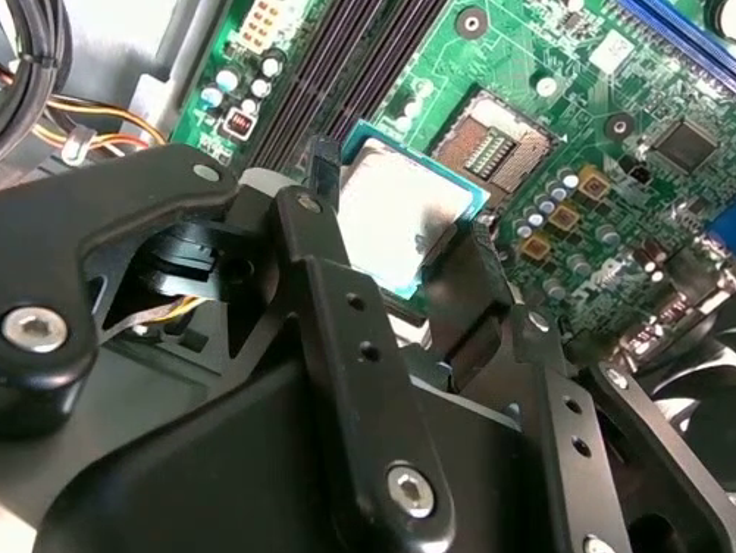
Measured from the camera, pixel [727, 213] is 25.2 centimetres away.
Measured from the camera, pixel [53, 386] is 6.1 centimetres away.
Measured from the camera, pixel [102, 102] is 22.6 centimetres away.
Measured from the camera, pixel [564, 444] is 8.7 centimetres away.
Measured from the camera, pixel [323, 190] is 12.7 centimetres away.
Measured from the camera, pixel [437, 102] is 23.2 centimetres away.
